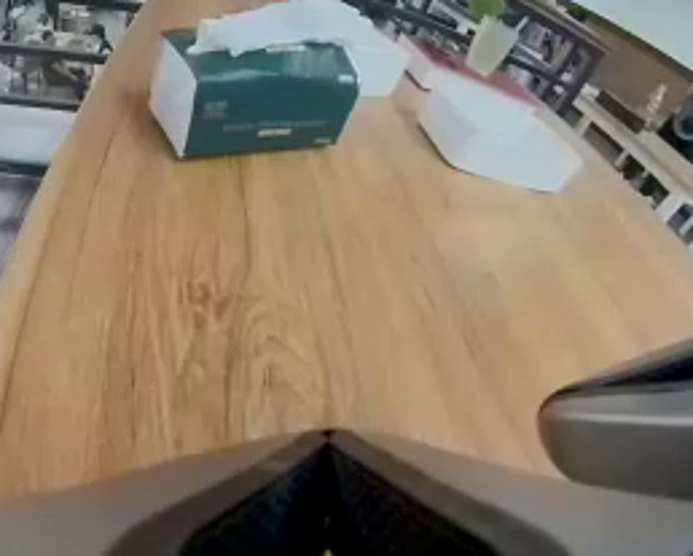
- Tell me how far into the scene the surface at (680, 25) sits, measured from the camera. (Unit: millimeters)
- around 3466 millimeters
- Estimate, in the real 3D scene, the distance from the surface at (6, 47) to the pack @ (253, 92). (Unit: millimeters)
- around 1255 millimeters
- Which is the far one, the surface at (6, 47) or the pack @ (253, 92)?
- the surface at (6, 47)
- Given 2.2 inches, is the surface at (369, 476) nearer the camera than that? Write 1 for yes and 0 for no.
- 0
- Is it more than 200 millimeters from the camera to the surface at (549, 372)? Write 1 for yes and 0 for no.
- 1
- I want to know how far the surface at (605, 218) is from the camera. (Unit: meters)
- around 0.569 meters
